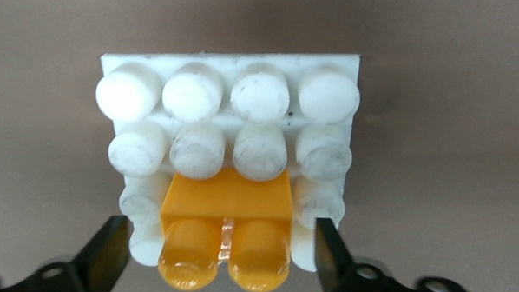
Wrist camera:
Question: Is moving up or moving down in the wrist cam view what aims the gripper at the yellow block at column 226, row 210?
Answer: up

